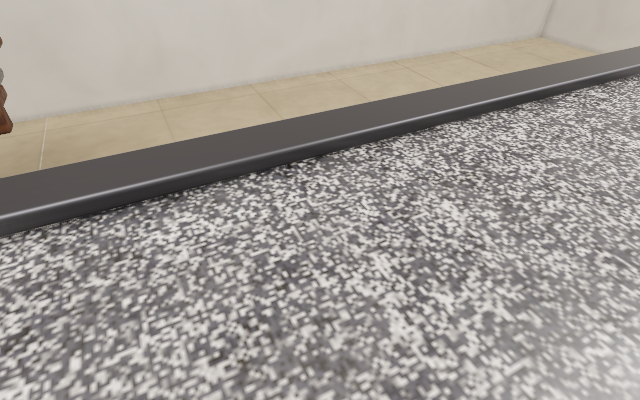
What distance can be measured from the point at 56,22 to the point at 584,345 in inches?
97.02

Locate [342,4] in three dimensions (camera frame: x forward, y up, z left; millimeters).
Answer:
(2534, 1333, -153)

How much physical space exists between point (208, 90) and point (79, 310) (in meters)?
2.468

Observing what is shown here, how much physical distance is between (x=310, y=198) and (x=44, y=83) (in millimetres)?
2391

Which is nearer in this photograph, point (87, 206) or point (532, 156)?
point (87, 206)

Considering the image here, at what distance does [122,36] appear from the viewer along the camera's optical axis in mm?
2059

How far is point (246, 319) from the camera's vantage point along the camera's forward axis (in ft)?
0.588

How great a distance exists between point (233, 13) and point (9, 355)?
8.005 feet

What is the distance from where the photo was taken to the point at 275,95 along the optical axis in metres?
2.403

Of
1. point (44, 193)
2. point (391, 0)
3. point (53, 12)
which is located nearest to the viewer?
point (44, 193)

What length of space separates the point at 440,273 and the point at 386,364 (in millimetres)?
64

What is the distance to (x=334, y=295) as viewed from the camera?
0.191m

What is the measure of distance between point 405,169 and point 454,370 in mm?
158

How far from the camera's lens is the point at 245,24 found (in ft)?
7.610

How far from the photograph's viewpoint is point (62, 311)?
18.1 centimetres

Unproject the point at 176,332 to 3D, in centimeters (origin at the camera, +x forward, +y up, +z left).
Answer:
(17.3, -6.2, 6.7)

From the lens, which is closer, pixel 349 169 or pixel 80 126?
pixel 349 169

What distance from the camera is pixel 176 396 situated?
151 mm

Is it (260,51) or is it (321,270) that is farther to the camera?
(260,51)

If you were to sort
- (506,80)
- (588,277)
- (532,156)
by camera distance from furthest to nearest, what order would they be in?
(506,80) → (532,156) → (588,277)

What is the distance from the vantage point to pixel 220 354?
0.165 meters

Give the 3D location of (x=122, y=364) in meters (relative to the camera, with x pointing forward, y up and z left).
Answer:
(0.161, -0.071, 0.085)

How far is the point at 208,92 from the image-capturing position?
2.426m
